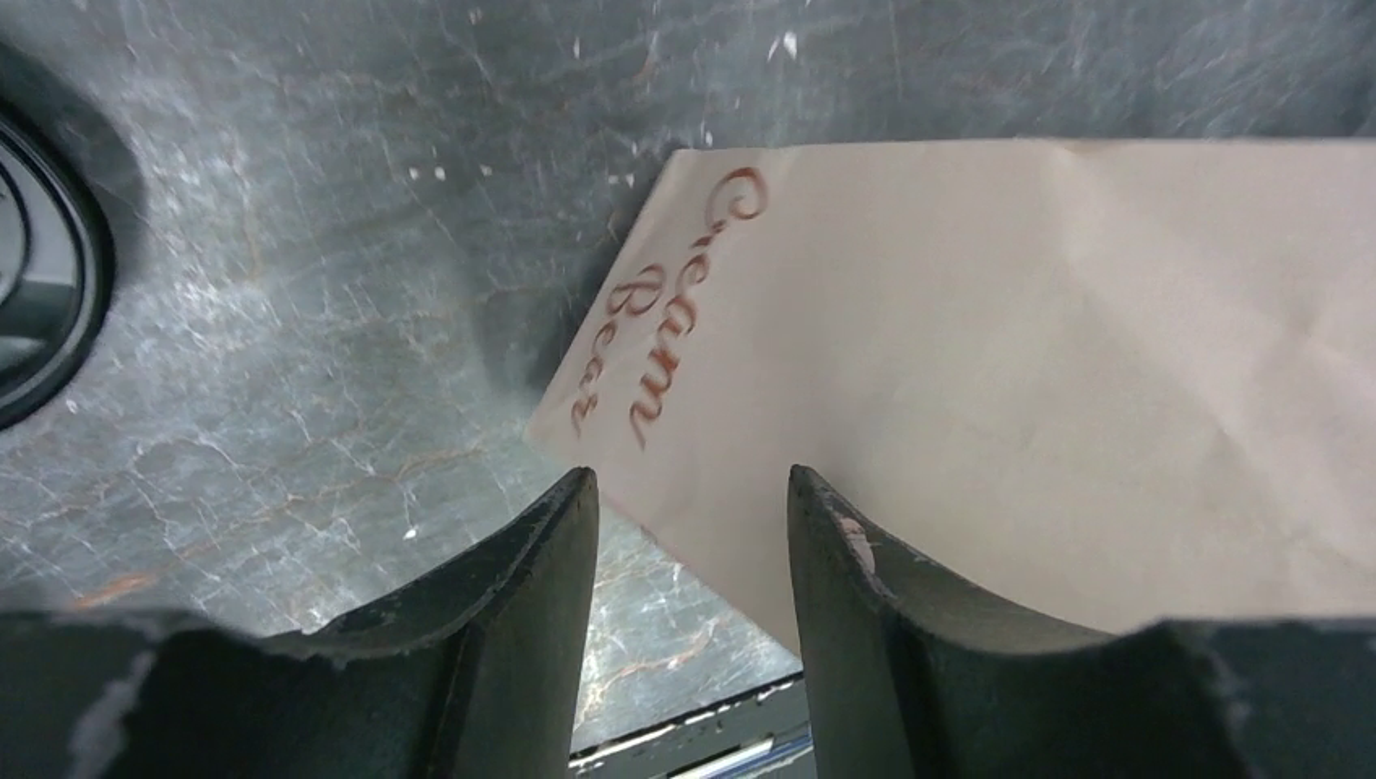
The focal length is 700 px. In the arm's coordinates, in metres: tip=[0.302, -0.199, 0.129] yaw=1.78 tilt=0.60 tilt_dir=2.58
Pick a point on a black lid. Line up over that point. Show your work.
Black lid: at (54, 236)
Going straight down, the gripper lands at: (546, 307)
Error right in the picture ≈ -0.119 m
Error up in the picture ≈ 0.043 m
Picture right, in the arm's axes = (cos(yaw), sin(yaw)) = (cos(1.78), sin(1.78)) = (-0.208, 0.978)
Picture up, in the arm's axes = (-sin(yaw), cos(yaw)) = (-0.978, -0.208)
Move = error right × picture right + error up × picture up = -0.119 × (-0.208, 0.978) + 0.043 × (-0.978, -0.208) = (-0.017, -0.125) m
Target = tip + move = (0.302, -0.199) + (-0.017, -0.125) = (0.285, -0.324) m
Length of the move = √((-0.017)² + (-0.125)²) = 0.126 m
Lined up already (within 0.02 m)? 0.126 ≥ 0.02, so no
